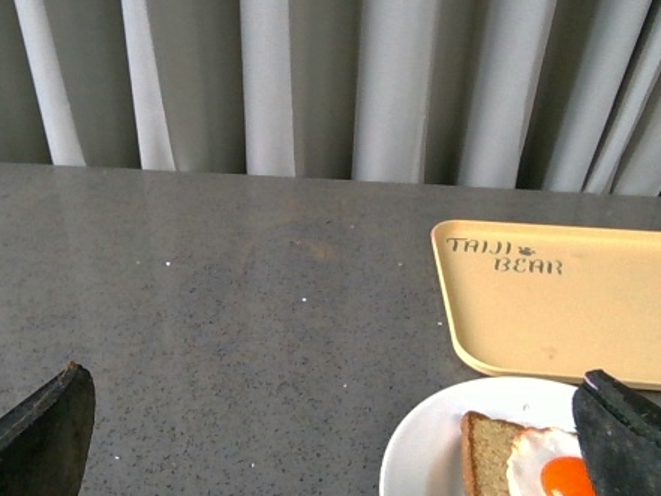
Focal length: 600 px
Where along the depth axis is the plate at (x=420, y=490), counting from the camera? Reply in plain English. The plate at (x=420, y=490) has a depth from the camera of 33.7 cm.
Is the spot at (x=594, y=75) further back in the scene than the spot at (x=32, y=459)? Yes.
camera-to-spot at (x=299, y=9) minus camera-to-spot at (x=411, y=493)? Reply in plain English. Along the optical axis, the spot at (x=299, y=9) is offset behind the spot at (x=411, y=493) by 28.5 cm.
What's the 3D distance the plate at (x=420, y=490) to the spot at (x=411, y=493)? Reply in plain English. The segment joining the plate at (x=420, y=490) and the spot at (x=411, y=493) has a length of 0.8 cm.
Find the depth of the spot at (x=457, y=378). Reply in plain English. Seen from the camera, the spot at (x=457, y=378) lies at a depth of 44.5 cm.
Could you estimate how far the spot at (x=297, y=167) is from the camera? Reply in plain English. From the look of it, the spot at (x=297, y=167) is 71.4 cm from the camera.
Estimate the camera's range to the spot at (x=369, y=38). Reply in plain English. The camera is separated from the spot at (x=369, y=38) by 63.6 cm.
